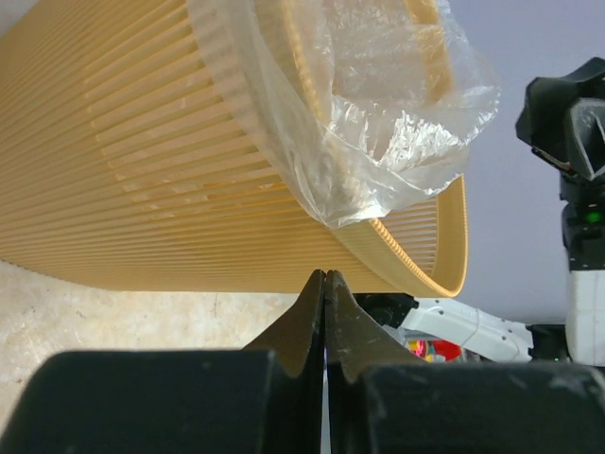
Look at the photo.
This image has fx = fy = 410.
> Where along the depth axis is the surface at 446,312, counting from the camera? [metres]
It's 0.605 m away.
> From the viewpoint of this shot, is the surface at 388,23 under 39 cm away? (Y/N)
Y
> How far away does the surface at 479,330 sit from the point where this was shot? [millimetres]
599 mm from the camera.
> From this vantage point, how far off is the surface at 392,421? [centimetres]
3.0 cm from the camera.
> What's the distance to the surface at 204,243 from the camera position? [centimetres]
It's roughly 18.9 cm from the lens.
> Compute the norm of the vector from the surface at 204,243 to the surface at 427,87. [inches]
It's about 9.0 in.
